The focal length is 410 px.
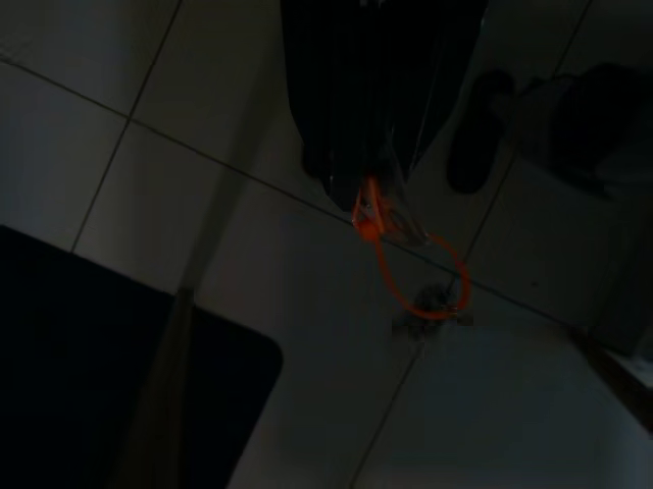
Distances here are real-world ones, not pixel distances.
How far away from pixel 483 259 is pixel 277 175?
375 millimetres

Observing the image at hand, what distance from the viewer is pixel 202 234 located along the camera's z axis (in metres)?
0.703

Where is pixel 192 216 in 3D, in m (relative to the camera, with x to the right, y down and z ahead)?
(-0.230, -0.040, 0.706)

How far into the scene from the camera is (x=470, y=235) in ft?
2.269

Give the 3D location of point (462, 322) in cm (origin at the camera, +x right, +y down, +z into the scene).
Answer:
(23.4, 14.2, 71.0)

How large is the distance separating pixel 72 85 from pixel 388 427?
810 mm

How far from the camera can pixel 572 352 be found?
2.228 feet

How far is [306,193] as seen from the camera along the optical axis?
702 millimetres

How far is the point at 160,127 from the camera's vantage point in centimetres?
72.0

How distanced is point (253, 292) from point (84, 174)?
0.361 m

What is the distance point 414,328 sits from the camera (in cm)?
71.5

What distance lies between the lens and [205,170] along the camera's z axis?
714 millimetres

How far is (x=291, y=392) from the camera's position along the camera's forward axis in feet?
2.278

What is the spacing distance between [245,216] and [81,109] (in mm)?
357

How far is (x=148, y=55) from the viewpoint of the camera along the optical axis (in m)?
0.693

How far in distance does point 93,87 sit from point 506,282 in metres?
0.782

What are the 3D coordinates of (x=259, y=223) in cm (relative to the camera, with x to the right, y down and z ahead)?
(-11.3, -2.7, 70.0)

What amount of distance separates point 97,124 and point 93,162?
2.85 inches
